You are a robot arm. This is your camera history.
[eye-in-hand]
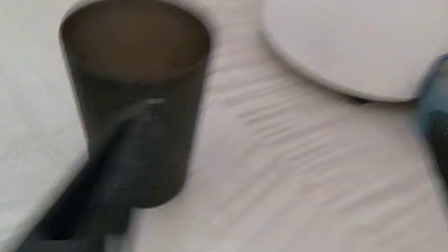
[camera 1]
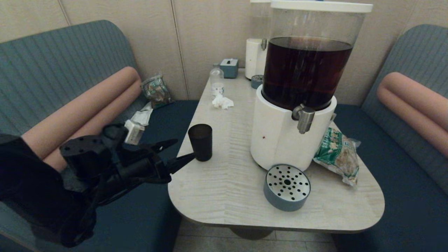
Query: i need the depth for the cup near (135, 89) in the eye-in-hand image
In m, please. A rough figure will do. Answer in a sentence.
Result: The distance between the lens and the cup near (135, 89) in the eye-in-hand image is 0.21 meters.
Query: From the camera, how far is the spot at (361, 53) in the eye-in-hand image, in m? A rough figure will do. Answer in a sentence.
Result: The distance between the lens and the spot at (361, 53) in the eye-in-hand image is 0.35 meters.
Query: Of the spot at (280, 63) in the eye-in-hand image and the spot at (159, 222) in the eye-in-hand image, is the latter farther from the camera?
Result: no
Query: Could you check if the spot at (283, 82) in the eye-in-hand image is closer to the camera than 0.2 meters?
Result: no
